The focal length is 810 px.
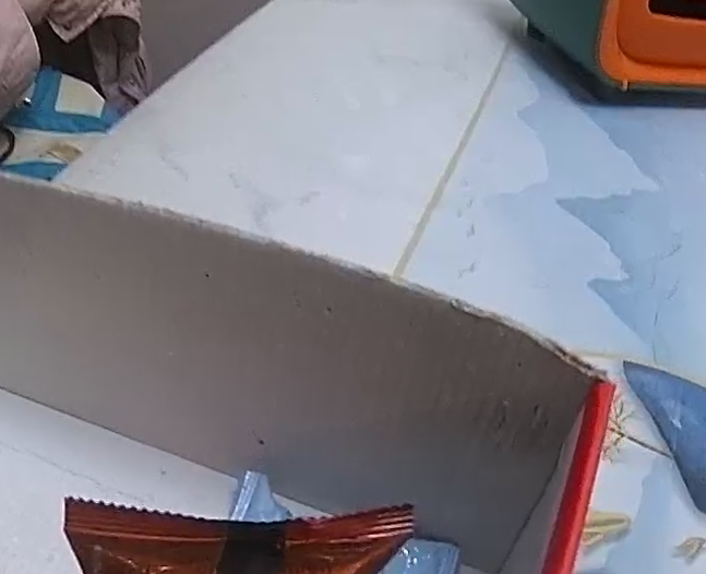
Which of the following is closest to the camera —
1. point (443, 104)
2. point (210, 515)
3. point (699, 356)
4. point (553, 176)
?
point (210, 515)

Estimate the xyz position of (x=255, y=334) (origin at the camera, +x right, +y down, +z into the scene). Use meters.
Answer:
(-0.029, 0.014, 0.244)

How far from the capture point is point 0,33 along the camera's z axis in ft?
2.574

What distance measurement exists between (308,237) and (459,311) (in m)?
0.197

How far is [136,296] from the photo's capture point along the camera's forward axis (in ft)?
0.823

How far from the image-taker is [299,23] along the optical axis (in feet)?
1.926

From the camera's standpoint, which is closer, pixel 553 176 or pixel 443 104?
pixel 553 176

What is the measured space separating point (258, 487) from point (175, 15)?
44.02 inches

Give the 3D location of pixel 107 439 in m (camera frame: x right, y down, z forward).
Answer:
(-0.093, 0.057, 0.296)

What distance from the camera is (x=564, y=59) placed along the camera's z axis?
594mm

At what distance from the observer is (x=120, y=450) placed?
0.962ft

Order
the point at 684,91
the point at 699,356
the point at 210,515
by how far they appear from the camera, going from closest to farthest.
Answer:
the point at 210,515 → the point at 699,356 → the point at 684,91

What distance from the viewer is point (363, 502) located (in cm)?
27.3

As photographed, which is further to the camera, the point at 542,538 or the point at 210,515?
the point at 210,515

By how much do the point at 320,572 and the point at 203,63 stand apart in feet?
1.372

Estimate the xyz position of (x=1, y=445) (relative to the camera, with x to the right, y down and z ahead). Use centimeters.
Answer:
(-13.5, 5.9, 28.8)

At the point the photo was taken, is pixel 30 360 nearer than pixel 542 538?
No

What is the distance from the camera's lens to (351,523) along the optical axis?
0.631 feet

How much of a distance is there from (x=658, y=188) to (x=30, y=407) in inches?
14.96

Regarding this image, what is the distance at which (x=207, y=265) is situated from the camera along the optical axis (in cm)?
23.4

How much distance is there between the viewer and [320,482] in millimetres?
274

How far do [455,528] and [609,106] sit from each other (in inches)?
15.07

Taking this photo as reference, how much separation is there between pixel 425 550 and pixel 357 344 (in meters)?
0.083
